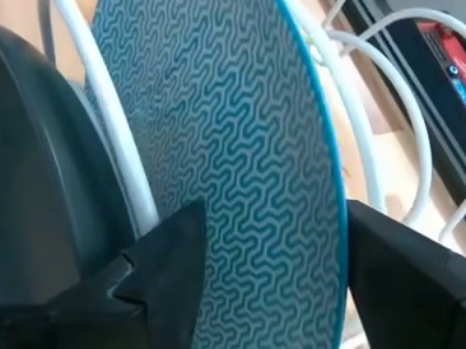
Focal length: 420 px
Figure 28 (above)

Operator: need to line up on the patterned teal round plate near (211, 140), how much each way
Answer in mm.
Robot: left by 20 mm, up by 19 mm
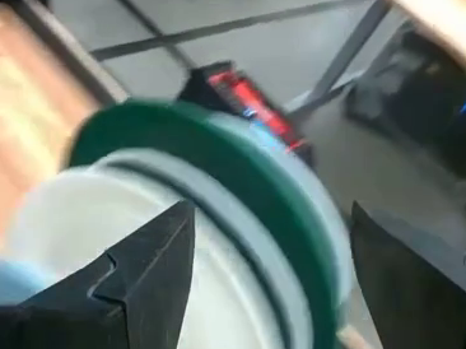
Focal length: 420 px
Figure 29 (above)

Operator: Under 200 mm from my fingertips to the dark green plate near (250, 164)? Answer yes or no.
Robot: yes
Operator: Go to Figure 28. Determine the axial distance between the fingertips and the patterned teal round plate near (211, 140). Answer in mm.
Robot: 7 mm
